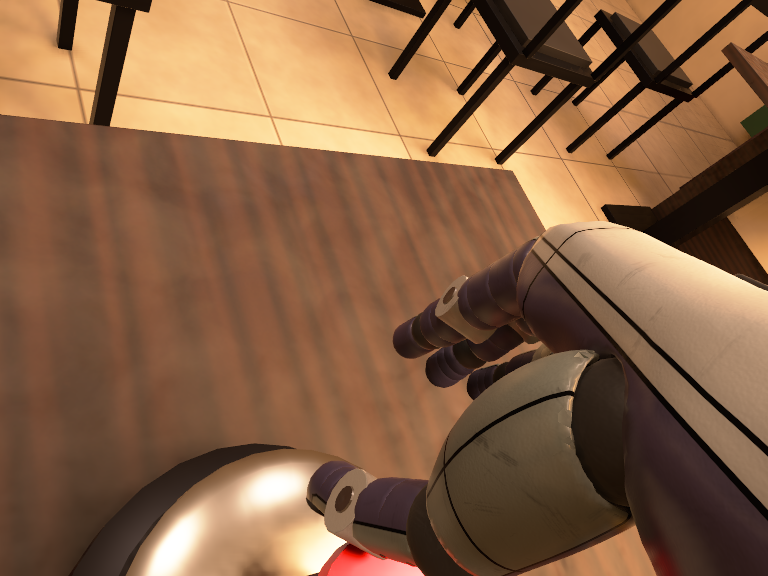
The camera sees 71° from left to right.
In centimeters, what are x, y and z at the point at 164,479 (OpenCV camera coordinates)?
(-8.4, 7.4, 20.6)

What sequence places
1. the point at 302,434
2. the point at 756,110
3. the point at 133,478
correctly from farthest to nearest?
the point at 756,110 > the point at 302,434 > the point at 133,478

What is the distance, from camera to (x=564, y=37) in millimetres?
1785

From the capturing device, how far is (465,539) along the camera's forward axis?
0.094m

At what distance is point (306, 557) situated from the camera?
0.180 metres

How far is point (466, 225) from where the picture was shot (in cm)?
46.1

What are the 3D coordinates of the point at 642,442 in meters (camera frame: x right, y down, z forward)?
(0.032, 0.019, 0.066)

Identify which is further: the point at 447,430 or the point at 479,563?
the point at 447,430

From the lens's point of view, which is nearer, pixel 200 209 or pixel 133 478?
pixel 133 478

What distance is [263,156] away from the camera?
0.372 m

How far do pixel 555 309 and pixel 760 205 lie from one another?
273.3cm

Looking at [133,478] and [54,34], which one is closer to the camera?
[133,478]

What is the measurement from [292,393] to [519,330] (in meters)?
0.154

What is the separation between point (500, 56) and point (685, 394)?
9.845 ft

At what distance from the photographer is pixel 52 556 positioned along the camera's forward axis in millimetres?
203

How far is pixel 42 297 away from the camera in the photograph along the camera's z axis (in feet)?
0.815

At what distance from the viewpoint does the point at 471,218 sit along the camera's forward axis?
0.470 m

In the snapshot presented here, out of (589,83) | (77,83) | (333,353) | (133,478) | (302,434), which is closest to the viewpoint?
(133,478)

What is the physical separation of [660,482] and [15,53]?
1.548 metres

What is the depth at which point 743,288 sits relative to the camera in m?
0.078

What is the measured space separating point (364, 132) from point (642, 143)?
223.5 centimetres

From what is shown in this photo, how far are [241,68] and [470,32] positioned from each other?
60.24 inches

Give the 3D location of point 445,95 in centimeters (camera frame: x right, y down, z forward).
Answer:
(25.5, -79.8, 221.7)
